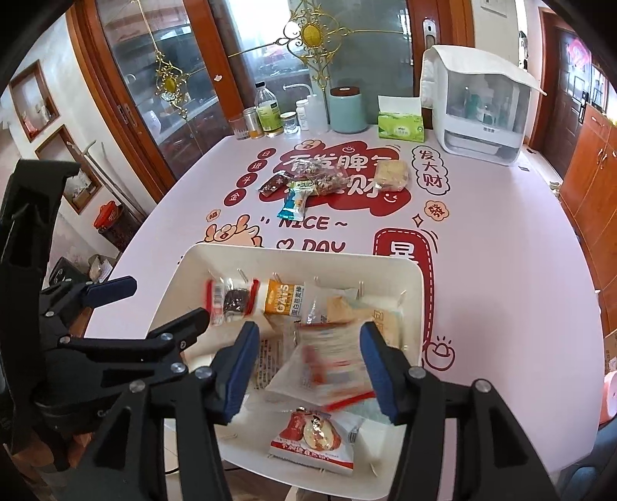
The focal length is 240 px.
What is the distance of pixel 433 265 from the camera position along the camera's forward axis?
0.321 metres

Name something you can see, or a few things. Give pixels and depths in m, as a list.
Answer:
- blurred red-and-white packet [328, 366]: 0.208 m
- blue bar [293, 202]: 0.425 m
- tray [185, 278]: 0.307 m
- rice cake [391, 175]: 0.418 m

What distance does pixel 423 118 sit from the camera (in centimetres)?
54.1

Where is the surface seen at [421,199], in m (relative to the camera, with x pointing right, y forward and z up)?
(0.215, 0.405, 0.126)

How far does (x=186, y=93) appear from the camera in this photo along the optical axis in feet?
2.256

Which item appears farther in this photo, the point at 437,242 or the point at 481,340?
the point at 437,242

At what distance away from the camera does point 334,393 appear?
0.200 m

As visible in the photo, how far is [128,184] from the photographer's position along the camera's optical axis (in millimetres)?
1173

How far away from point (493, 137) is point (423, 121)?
9.43 inches

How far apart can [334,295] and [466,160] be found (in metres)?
0.512

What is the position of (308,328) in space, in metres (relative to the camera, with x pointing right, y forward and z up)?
(-0.001, 0.243, -0.067)

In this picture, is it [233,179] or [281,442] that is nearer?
[281,442]

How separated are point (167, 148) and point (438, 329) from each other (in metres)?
1.369

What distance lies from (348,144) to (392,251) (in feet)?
1.229

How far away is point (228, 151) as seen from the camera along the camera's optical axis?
0.688m

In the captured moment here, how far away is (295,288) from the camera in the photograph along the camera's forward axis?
0.311 m

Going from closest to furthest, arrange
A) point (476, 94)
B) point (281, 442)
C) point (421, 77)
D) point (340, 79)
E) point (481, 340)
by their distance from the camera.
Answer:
point (281, 442) → point (481, 340) → point (476, 94) → point (421, 77) → point (340, 79)

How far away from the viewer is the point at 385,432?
20.6 centimetres
